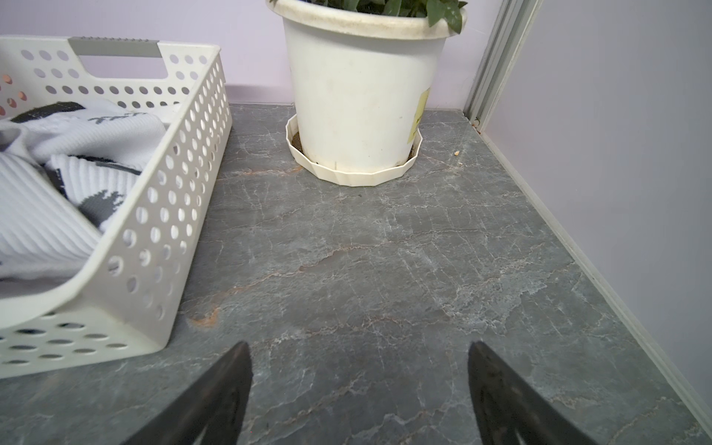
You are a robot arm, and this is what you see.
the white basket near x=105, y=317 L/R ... left
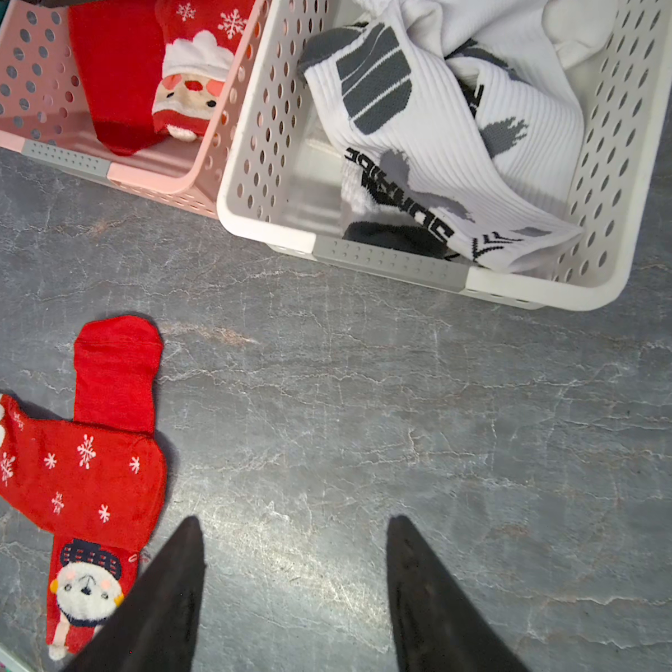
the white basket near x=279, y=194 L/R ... left
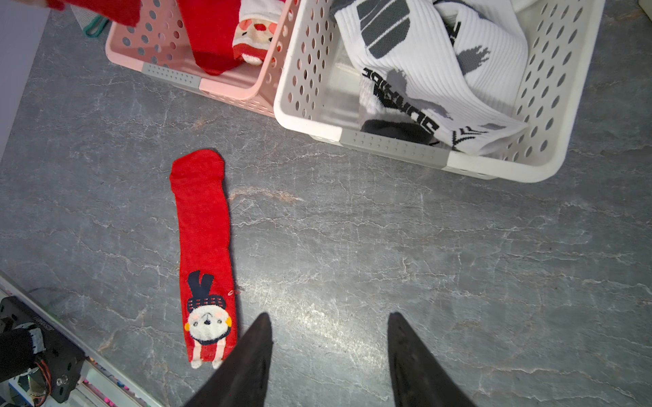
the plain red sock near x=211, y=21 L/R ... left
